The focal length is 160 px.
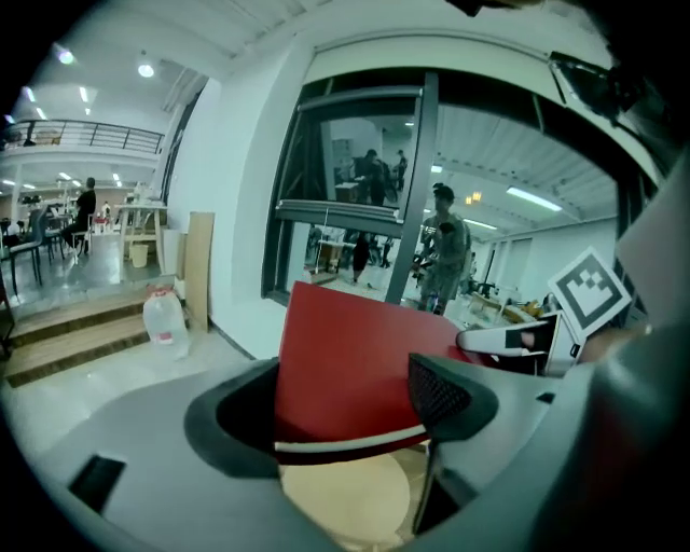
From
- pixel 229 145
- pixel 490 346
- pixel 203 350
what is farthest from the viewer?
pixel 203 350

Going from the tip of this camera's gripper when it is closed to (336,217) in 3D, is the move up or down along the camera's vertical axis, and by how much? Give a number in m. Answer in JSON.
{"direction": "up", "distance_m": 0.388}

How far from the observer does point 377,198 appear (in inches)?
30.89

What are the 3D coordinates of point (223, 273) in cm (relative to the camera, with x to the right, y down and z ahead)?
(-80.3, -3.8, 93.2)

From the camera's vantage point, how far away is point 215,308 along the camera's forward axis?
1.085 meters

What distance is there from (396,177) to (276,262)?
3.210ft

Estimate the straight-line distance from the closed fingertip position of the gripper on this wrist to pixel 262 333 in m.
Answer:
0.918

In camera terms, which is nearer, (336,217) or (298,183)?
(336,217)

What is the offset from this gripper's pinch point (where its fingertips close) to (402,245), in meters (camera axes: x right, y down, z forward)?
(0.252, -0.206, 0.591)

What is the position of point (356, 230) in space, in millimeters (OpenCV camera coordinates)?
(59, -255, 825)

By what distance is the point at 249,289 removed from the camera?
1039mm

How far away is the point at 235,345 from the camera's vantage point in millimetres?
1025

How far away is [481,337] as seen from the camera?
0.131 meters

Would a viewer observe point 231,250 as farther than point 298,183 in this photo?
No

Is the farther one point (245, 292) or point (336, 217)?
point (245, 292)

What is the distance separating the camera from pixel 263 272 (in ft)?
3.593

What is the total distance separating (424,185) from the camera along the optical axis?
0.620 metres

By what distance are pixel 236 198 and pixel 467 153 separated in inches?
128.99

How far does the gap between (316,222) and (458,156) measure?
9.951ft

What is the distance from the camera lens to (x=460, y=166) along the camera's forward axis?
226.7 cm

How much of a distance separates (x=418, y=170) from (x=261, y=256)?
1064mm

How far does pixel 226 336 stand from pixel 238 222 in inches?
34.38

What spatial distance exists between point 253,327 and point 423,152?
4.276 feet

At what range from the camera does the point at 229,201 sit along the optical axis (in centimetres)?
81.8

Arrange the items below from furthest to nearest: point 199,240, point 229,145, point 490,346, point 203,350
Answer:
point 199,240
point 203,350
point 229,145
point 490,346

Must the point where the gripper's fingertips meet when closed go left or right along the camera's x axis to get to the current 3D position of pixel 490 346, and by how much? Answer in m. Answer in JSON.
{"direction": "right", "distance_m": 0.134}

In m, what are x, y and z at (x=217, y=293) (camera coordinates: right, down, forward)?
(-0.945, 0.110, 1.022)
